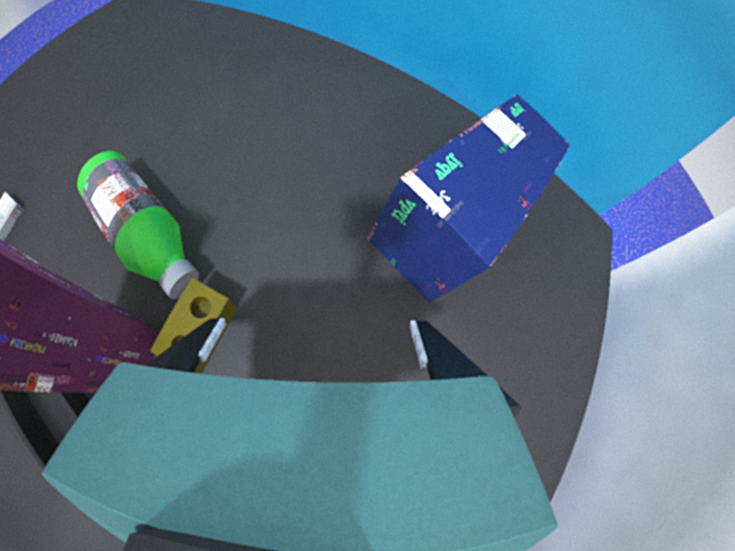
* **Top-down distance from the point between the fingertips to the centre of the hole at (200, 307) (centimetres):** 8.0
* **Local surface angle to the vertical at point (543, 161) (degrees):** 90
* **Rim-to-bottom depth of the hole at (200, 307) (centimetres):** 1.4
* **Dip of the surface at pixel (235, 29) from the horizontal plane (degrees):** 0
